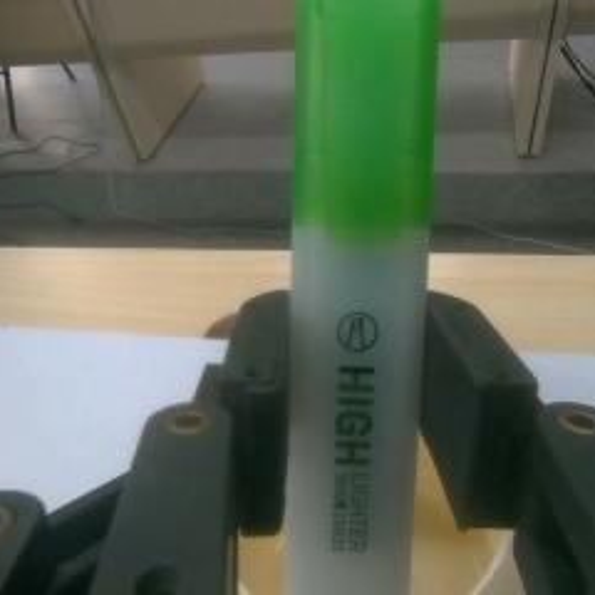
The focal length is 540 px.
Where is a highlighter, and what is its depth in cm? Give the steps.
Pixel: (363, 308)
Endpoints: (290, 295), (424, 298)
Apparent size = sqrt((424 - 290)^2 + (298 - 295)^2) = 134 px
Real size: about 2.2 cm
Depth = focal length * real size / apparent size = 540 * 2.2 / 134 = 8.9 cm
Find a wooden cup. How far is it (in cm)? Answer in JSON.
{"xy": [474, 564], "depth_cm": 21.4}
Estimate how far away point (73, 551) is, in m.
0.065
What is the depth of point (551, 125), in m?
1.508
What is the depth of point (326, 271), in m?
0.086
